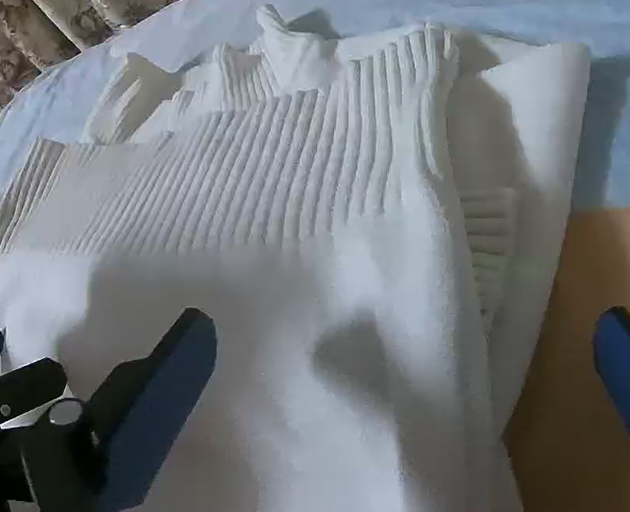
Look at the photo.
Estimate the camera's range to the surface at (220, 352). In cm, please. 15.4 cm
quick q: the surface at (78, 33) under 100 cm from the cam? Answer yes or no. Yes
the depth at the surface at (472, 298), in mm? 113 mm
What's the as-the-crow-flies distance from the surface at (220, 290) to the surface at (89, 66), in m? 0.397 m
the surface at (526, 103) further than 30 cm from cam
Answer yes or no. No
